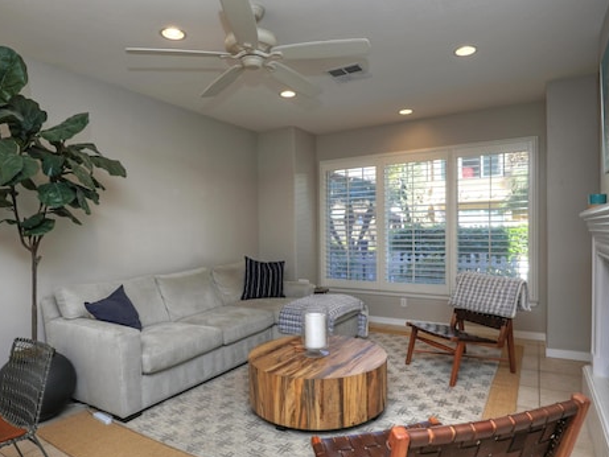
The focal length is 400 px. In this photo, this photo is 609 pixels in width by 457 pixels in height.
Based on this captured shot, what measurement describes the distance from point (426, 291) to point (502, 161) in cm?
178

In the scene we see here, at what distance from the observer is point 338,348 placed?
10.1 ft

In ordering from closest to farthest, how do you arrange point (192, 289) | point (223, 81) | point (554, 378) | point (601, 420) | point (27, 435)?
point (27, 435) → point (601, 420) → point (223, 81) → point (554, 378) → point (192, 289)

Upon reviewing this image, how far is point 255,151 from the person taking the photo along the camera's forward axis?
18.9 ft

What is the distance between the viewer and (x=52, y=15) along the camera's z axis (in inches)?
101

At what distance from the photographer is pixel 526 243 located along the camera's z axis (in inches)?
180

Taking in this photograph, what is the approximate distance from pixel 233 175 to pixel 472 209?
301 centimetres

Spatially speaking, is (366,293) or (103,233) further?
(366,293)

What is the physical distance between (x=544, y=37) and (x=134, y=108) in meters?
3.59

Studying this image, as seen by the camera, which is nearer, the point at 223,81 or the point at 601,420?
the point at 601,420

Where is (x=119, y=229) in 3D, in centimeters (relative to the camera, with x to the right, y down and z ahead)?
(-177, 1, 384)

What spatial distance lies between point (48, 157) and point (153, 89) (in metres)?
1.53

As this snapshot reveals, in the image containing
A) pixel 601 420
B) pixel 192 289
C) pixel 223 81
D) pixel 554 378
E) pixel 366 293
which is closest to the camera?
pixel 601 420

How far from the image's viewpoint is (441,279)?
199 inches

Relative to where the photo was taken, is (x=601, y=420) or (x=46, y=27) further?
(x=46, y=27)

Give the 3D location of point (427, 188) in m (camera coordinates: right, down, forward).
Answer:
(1.55, -0.50, 5.14)

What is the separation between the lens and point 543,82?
3976mm

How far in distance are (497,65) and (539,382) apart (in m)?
2.70

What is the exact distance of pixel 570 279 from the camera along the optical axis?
12.9 feet

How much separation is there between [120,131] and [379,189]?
321 cm

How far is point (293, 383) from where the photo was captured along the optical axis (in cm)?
249

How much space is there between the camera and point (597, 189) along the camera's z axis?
377cm

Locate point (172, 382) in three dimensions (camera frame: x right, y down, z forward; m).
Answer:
(-1.02, 1.19, 3.07)
